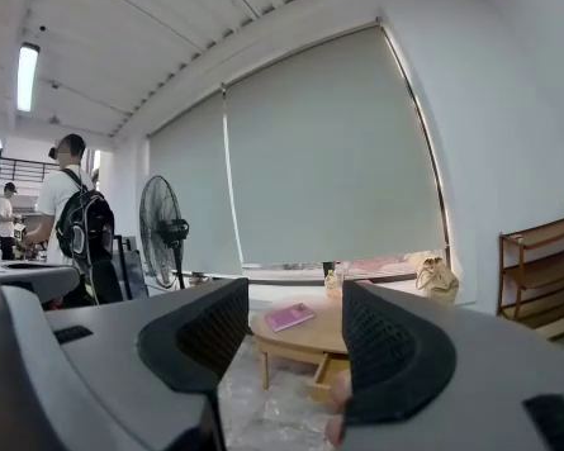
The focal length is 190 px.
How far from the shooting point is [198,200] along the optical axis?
6.963 ft

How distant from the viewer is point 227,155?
187.0 centimetres

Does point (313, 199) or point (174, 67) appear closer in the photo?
point (313, 199)

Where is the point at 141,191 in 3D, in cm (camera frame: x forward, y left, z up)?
(263.0, 220.1, 43.7)

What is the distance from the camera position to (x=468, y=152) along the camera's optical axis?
807mm

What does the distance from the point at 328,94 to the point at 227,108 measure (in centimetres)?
113.8

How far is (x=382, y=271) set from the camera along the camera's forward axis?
4.611ft

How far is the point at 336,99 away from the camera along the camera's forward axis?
1317 millimetres

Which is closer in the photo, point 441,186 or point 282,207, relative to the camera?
point 441,186

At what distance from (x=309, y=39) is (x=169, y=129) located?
7.368 feet

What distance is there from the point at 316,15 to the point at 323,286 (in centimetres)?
240.6

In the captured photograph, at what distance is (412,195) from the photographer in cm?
118.3

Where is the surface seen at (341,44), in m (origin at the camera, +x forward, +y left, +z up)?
(1.207, -0.524, 1.616)

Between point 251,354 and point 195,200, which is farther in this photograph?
point 195,200

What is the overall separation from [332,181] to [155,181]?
4.415 ft

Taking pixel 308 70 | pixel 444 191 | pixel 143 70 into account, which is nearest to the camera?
pixel 444 191

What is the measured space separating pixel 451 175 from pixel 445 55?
0.895 m

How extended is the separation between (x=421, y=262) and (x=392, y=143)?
35.67 inches

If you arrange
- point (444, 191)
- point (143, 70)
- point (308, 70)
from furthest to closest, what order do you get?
point (143, 70) → point (308, 70) → point (444, 191)

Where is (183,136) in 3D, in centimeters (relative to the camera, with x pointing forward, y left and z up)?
(221.4, 133.4, 112.6)

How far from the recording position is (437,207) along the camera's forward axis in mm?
1113

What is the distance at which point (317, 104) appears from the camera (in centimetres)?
139.3

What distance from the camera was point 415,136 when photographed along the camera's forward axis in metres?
1.106
